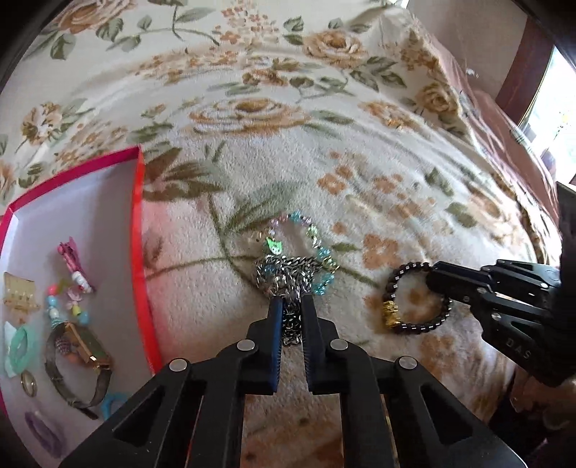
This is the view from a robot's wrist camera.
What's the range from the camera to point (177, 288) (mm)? around 126 mm
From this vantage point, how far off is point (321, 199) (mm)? around 182 mm
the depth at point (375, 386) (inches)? around 2.2 in
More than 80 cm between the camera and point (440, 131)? no
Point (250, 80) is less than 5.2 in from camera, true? no
